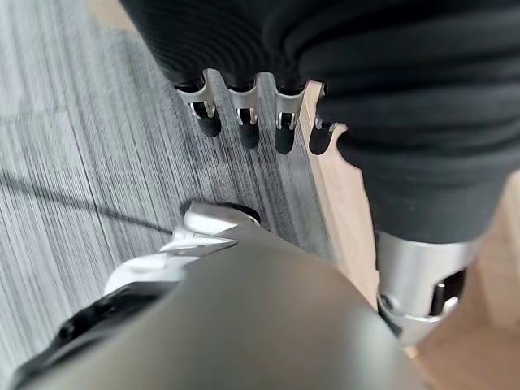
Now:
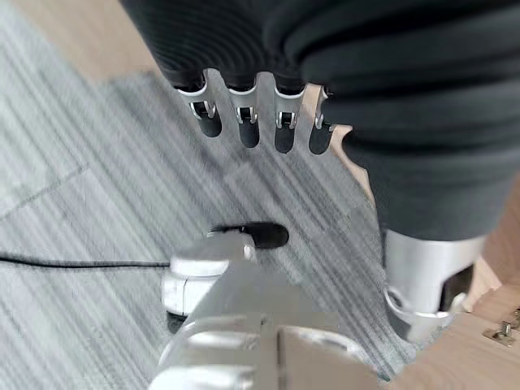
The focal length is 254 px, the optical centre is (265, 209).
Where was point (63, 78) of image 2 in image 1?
[74, 9]
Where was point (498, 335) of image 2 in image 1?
out of view
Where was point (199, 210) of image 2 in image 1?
[162, 194]
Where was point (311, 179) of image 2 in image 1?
[282, 203]
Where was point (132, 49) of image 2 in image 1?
hidden
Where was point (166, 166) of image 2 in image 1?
[146, 138]
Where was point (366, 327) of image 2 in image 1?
hidden
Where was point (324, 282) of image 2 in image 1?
hidden
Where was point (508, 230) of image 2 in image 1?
hidden
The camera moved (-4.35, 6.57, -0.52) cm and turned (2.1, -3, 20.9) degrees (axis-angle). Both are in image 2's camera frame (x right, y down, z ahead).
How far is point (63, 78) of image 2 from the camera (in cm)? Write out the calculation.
Same point in image 1: (74, 9)
Lens distortion: small
Corrected for the turn = (74, 9) rotated by (-2.1, 3, -20.9) degrees = (45, 104)
Shift in y = 104 - 78 = 26 px
Pixels from centre = 104 - 209 = -105 px
Depth = (focal length * move down - pixels from centre * move ahead) / shift = (254 * 6.57 - (-105) * (-0.52)) / 26 = (1668.78 - 54.6) / 26 = 1614.18 / 26 = 62.1 cm
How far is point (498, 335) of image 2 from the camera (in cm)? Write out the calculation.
Same point in image 1: out of view, so can't triangulate
Depth ~ 49.5 cm
